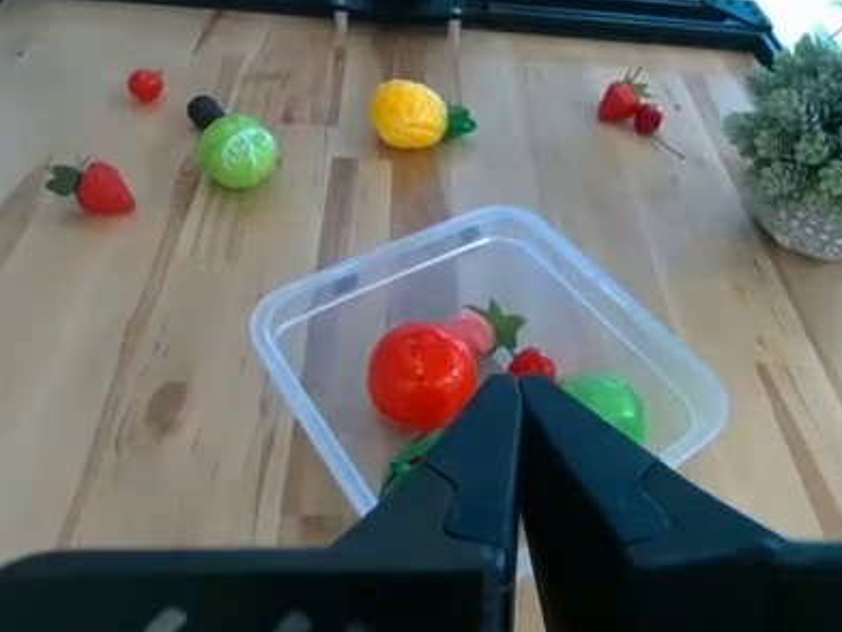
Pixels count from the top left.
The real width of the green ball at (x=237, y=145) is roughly 50 mm.
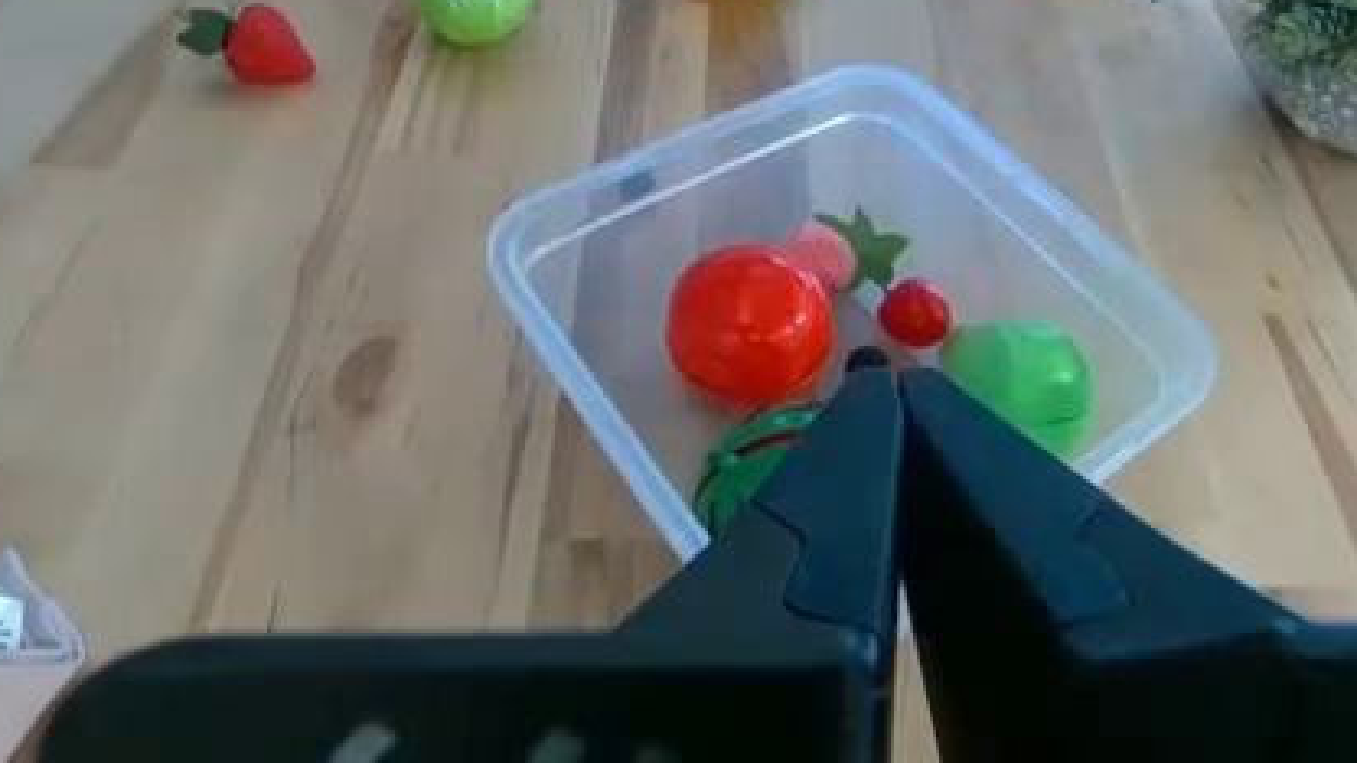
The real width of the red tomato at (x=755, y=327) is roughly 54 mm.
